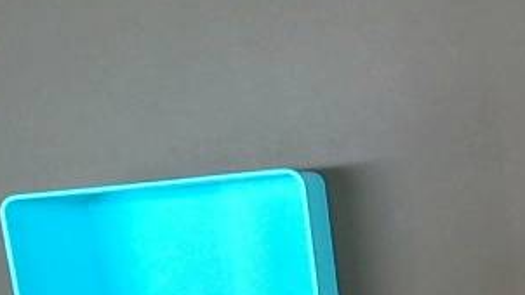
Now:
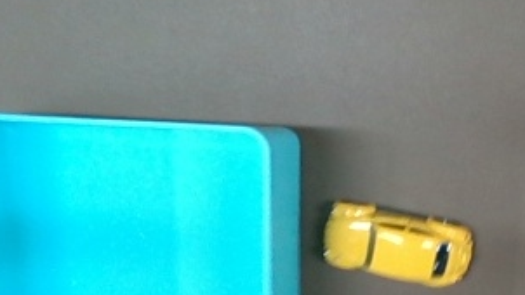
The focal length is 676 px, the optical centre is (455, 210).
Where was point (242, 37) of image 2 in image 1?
[265, 101]
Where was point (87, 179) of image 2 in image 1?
[157, 235]
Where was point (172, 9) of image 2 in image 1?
[209, 89]
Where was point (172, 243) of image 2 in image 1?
[231, 277]
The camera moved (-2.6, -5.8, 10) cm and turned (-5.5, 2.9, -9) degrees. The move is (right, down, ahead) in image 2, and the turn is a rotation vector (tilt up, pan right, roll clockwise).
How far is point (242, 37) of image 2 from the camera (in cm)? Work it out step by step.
Same point in image 1: (265, 101)
Lens distortion: small
With the camera's turn undone = (265, 101) rotated by (5.5, -2.9, 9) degrees = (248, -1)
Parallax in y = -1 − 37 = -38 px
Pixels from centre = -1 − 210 = -211 px
Depth = (focal length × move down − pixels from centre × move ahead) ÷ parallax = (676 × (-5.8) − (-211) × 10) ÷ (-38) = (-3920.8 − (-2110)) ÷ (-38) = -1810.8 ÷ (-38) = 47.7 cm
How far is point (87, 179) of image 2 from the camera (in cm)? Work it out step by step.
Same point in image 1: (157, 235)
Lens distortion: small
With the camera's turn undone = (157, 235) rotated by (5.5, -2.9, 9) degrees = (119, 119)
Parallax in y = 119 − 179 = -60 px
Pixels from centre = 119 − 210 = -91 px
Depth = (focal length × move down − pixels from centre × move ahead) ÷ parallax = (676 × (-5.8) − (-91) × 10) ÷ (-60) = (-3920.8 − (-910)) ÷ (-60) = -3010.8 ÷ (-60) = 50.2 cm
